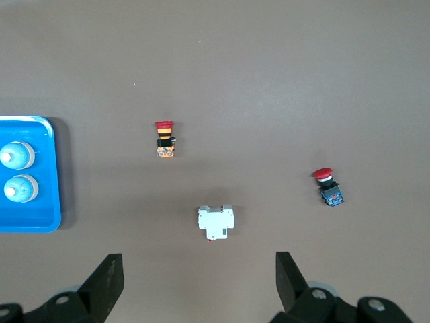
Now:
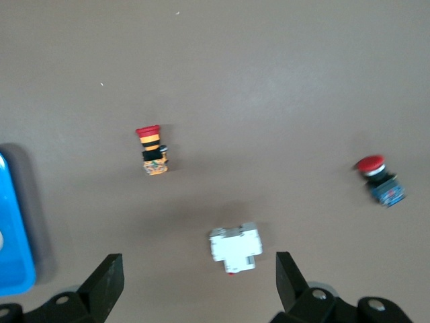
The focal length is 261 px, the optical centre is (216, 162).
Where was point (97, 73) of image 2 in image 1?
[132, 76]
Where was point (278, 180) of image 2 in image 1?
[254, 176]
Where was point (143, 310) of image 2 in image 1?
[138, 261]
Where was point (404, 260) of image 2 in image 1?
[338, 249]
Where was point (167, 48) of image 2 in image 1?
[187, 65]
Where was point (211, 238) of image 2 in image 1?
[199, 211]
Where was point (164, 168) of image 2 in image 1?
[172, 154]
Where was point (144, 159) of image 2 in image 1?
[158, 145]
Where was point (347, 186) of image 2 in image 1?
[305, 187]
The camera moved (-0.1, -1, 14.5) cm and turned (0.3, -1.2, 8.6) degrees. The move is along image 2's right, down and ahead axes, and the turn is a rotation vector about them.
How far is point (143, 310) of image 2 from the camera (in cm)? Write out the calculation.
Same point in image 1: (138, 261)
Lens distortion: small
Corrected for the turn = (138, 261) rotated by (-0.3, 1.2, -8.6) degrees = (159, 272)
Disparity in y = 272 - 310 = -38 px
Pixels from centre = 272 - 162 = 110 px
Depth = (focal length × move down - pixels from centre × move ahead) / disparity = (261 × (-1) - 110 × 14.5) / (-38) = (-261 - 1595) / (-38) = -1856 / (-38) = 48.8 cm
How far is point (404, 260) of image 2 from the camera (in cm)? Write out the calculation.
Same point in image 1: (338, 249)
Lens distortion: small
Corrected for the turn = (338, 249) rotated by (-0.3, 1.2, -8.6) degrees = (357, 232)
Disparity in x = 357 - 404 = -47 px
Pixels from centre = 357 - 216 = 141 px
Depth = (focal length × move right - pixels from centre × move ahead) / disparity = (261 × (-0.1) - 141 × 14.5) / (-47) = (-26.1 - 2044.5) / (-47) = -2070.6 / (-47) = 44.1 cm
